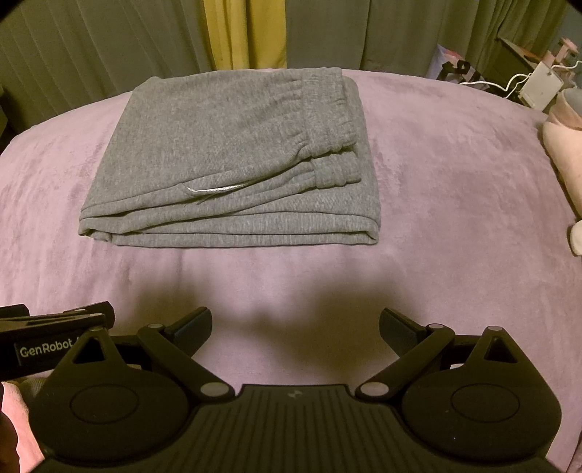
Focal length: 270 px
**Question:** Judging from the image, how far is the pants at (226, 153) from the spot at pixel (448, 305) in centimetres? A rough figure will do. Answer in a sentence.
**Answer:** The distance separating the pants at (226, 153) and the spot at pixel (448, 305) is roughly 29 centimeters.

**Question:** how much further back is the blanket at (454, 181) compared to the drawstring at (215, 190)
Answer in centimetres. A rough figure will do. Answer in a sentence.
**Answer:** Seen from the camera, the blanket at (454, 181) lies further off than the drawstring at (215, 190) by about 7 centimeters.

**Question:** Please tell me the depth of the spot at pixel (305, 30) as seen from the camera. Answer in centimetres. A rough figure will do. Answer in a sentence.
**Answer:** The depth of the spot at pixel (305, 30) is 85 centimeters.

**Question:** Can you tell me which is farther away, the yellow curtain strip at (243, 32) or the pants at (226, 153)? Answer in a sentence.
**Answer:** Between the yellow curtain strip at (243, 32) and the pants at (226, 153), the object deeper in the scene is the yellow curtain strip.

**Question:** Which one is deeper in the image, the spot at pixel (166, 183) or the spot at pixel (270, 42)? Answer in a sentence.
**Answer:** Checking the spot at pixel (270, 42) against the spot at pixel (166, 183), the farther from the camera turns out to be the spot at pixel (270, 42).

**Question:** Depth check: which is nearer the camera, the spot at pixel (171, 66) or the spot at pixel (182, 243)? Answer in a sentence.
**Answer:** Out of the spot at pixel (171, 66) and the spot at pixel (182, 243), closest to the camera is the spot at pixel (182, 243).

